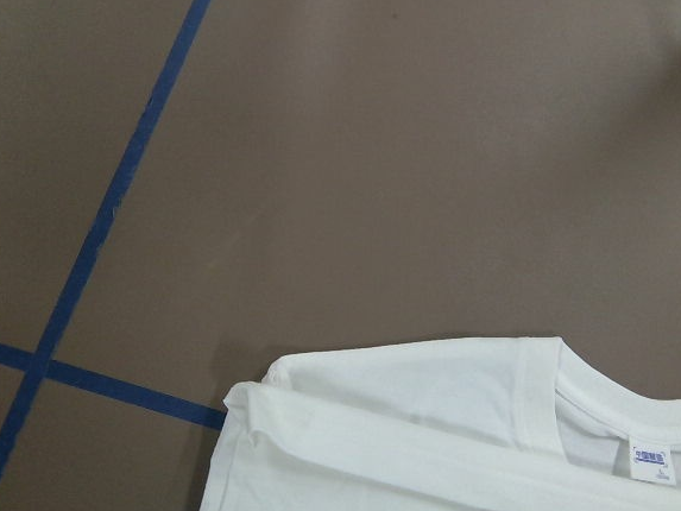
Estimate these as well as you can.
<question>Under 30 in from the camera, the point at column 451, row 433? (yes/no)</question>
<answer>Yes</answer>
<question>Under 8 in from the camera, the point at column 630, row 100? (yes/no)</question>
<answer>No</answer>
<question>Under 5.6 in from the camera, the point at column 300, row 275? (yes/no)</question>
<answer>No</answer>
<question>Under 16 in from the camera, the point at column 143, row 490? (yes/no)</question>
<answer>Yes</answer>
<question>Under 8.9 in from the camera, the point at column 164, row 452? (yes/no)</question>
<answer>No</answer>
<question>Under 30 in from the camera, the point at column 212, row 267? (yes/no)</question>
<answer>Yes</answer>
